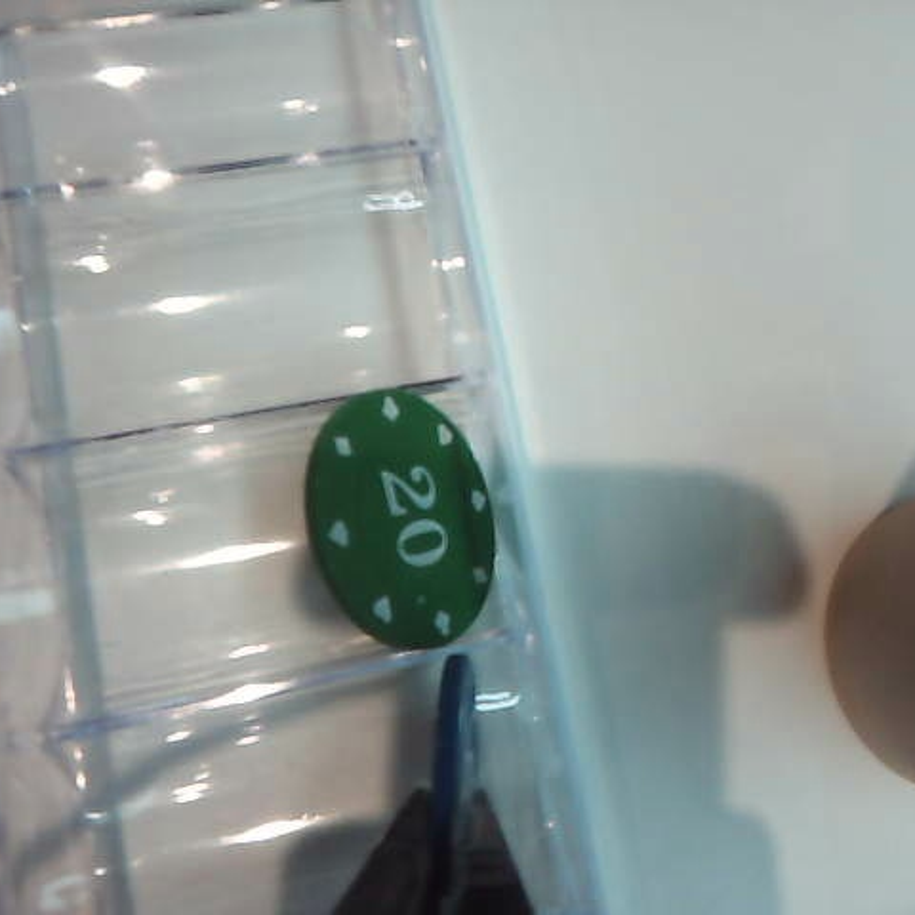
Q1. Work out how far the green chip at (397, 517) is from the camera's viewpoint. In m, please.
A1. The green chip at (397, 517) sits about 0.131 m away.

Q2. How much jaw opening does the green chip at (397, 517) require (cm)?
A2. About 2.9 cm.

